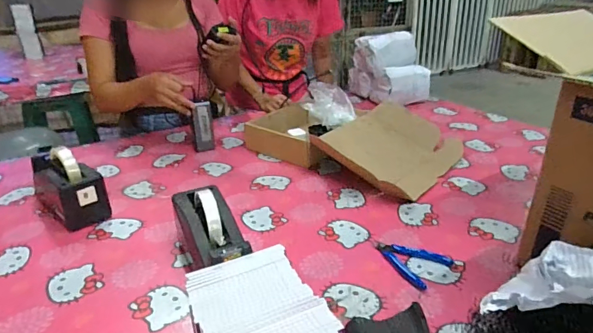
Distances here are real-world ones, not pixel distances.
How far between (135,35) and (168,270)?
75.6 centimetres

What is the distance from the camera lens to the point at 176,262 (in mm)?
665

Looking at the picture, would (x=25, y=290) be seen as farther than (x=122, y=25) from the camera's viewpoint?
No

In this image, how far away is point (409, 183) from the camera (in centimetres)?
89.7

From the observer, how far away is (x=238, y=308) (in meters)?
0.465

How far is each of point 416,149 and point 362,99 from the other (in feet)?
1.634

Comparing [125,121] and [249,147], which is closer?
[249,147]

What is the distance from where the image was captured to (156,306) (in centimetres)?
58.1

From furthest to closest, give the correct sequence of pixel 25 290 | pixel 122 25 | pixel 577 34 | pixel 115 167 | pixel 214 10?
1. pixel 214 10
2. pixel 122 25
3. pixel 115 167
4. pixel 577 34
5. pixel 25 290

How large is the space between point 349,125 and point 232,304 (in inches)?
26.64

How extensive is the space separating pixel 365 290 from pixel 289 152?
1.548 ft

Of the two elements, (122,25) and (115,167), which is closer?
(115,167)

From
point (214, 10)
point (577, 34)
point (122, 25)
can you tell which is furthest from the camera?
point (214, 10)

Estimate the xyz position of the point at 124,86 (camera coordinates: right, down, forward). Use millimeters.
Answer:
(-455, -213, 1100)

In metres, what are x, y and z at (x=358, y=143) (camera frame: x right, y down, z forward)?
(0.152, -0.056, 1.021)

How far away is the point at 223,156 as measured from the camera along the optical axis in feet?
3.426

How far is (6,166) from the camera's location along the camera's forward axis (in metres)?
1.023

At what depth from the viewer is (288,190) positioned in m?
0.873

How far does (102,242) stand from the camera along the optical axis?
0.724 meters

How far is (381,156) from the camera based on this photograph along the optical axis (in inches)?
39.19

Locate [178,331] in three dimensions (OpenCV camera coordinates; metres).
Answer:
(-0.153, 0.213, 0.538)

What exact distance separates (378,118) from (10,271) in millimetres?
844

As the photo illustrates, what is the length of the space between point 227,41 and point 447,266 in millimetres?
757
